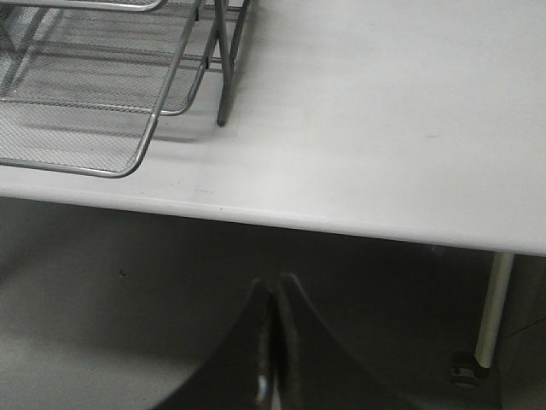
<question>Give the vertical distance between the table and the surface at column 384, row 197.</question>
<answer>0.0 centimetres</answer>
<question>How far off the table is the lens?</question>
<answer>39.1 centimetres</answer>
